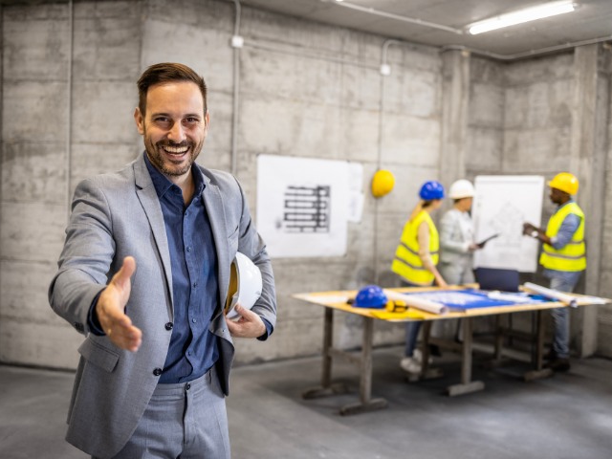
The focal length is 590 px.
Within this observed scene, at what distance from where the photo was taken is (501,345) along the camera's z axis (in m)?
6.26

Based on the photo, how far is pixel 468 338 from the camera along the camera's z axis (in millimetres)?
5207

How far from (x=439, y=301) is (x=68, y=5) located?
4.17 meters

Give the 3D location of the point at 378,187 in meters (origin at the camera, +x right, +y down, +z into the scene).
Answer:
(0.80, -0.46, 6.52)

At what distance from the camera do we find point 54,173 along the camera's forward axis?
212 inches

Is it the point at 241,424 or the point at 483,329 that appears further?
the point at 483,329

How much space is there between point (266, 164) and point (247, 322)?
4.33 metres

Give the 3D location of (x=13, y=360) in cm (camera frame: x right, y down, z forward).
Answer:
(-273, 122, 554)

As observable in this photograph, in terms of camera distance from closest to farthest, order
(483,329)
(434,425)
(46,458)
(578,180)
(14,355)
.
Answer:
(46,458) < (434,425) < (14,355) < (578,180) < (483,329)

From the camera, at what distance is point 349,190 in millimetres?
6444

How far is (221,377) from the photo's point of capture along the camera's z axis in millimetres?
1651

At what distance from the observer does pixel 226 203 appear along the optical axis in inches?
65.7

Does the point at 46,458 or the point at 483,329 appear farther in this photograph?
the point at 483,329

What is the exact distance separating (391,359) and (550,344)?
6.68 feet

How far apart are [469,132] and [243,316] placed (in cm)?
638

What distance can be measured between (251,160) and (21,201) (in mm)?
2146

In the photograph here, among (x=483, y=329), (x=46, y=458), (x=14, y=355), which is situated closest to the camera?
(x=46, y=458)

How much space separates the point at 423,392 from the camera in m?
5.16

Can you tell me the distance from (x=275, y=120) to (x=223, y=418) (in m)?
4.57

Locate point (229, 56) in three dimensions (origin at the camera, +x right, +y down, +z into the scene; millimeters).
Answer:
(-728, -1633, 5591)

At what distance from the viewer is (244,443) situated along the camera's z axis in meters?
3.92

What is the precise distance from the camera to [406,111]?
271 inches

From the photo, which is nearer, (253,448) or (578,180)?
(253,448)
